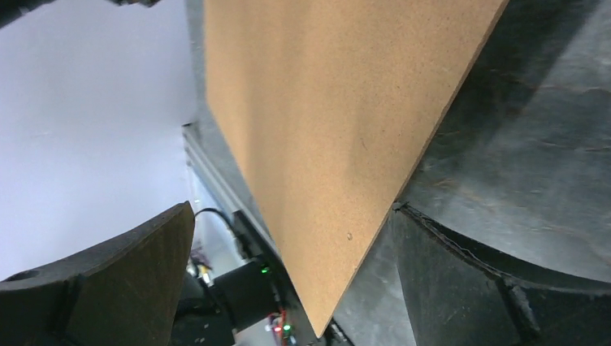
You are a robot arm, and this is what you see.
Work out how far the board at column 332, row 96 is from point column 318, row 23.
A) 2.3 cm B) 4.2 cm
B
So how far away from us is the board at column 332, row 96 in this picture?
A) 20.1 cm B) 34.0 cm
A
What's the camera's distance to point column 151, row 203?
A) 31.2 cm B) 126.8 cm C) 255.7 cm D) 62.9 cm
D
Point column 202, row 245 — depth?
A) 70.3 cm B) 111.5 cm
A
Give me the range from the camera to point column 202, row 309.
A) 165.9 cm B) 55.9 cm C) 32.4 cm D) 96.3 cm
C
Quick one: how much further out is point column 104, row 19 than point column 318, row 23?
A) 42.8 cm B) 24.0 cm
B
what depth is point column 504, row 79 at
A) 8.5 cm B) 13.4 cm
B
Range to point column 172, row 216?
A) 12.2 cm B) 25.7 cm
A
